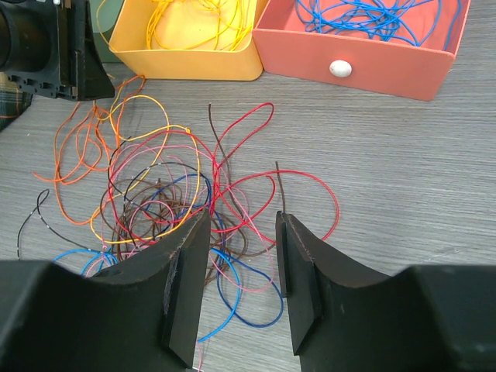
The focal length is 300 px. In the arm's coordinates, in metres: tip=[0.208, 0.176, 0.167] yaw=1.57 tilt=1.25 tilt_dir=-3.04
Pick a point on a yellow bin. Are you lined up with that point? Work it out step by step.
Yellow bin: at (184, 26)
Going straight down, the gripper lands at: (292, 259)
Error right in the picture ~ -0.131 m
Error up in the picture ~ 0.313 m
Picture right, in the arm's axes = (cos(yaw), sin(yaw)) = (cos(1.57), sin(1.57)) = (0.001, 1.000)
Picture up, in the arm's axes = (-sin(yaw), cos(yaw)) = (-1.000, 0.001)
Move = error right * picture right + error up * picture up = -0.131 * (0.001, 1.000) + 0.313 * (-1.000, 0.001) = (-0.313, -0.131) m
New position = tip + move = (0.208, 0.176) + (-0.313, -0.131) = (-0.105, 0.045) m
Length of the move = sqrt((-0.313)**2 + (-0.131)**2) = 0.339 m
Lined up (within 0.02 m)? 0.339 >= 0.02, so no
